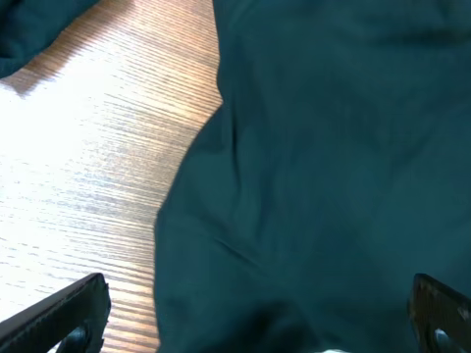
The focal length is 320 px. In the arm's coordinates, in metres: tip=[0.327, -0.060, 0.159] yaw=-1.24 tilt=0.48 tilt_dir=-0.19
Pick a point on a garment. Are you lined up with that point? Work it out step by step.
Garment: at (392, 78)
Going straight down, the gripper lands at: (207, 210)
Gap right in the image ≈ 0.168 m
Gap up in the image ≈ 0.118 m
Image right, in the arm's axes = (cos(yaw), sin(yaw)) = (cos(-1.24), sin(-1.24)) = (0.325, -0.946)
Image up, in the arm's axes = (-sin(yaw), cos(yaw)) = (0.946, 0.325)
Move = gap right · image right + gap up · image up = 0.168 · (0.325, -0.946) + 0.118 · (0.946, 0.325) = (0.166, -0.121) m
New position = tip + move = (0.327, -0.060) + (0.166, -0.121) = (0.493, -0.181) m
Length of the move = √(0.166² + (-0.121)²) = 0.205 m
Lined up (within 0.02 m)? 0.205 ≥ 0.02, so no
